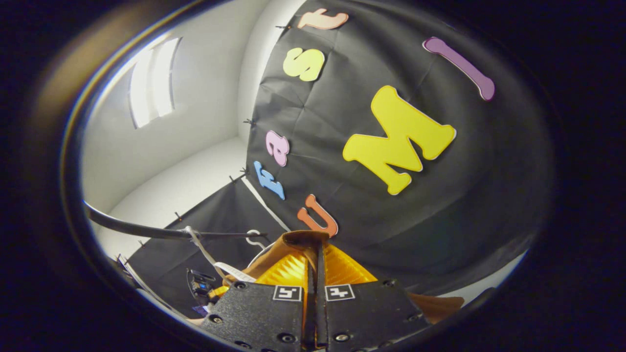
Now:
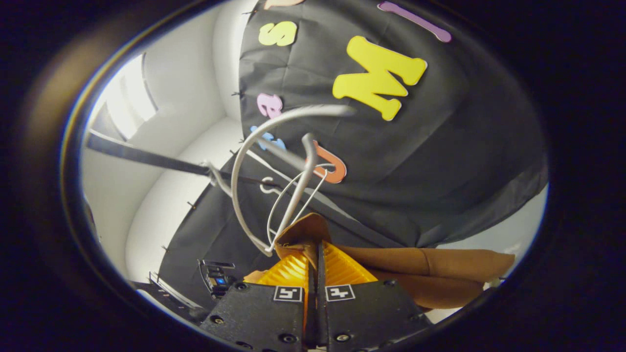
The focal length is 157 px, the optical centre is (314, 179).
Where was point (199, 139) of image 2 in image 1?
[205, 151]
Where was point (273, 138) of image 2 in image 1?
[273, 179]
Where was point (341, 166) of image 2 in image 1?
[333, 225]
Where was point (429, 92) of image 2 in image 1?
[445, 169]
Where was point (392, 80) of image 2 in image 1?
[410, 151]
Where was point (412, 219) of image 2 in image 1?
hidden
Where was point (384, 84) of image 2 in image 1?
[400, 154]
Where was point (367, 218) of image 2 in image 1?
hidden
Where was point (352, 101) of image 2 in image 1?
[361, 166]
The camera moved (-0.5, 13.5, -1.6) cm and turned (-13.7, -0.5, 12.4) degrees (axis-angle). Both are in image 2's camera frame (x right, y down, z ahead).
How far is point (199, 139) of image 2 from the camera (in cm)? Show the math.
Match in image 1: (205, 151)
Lens distortion: too large to triangulate
Depth ≈ 194.9 cm
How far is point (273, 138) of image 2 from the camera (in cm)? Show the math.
Match in image 1: (273, 179)
Lens distortion: too large to triangulate
Depth ≈ 104.3 cm
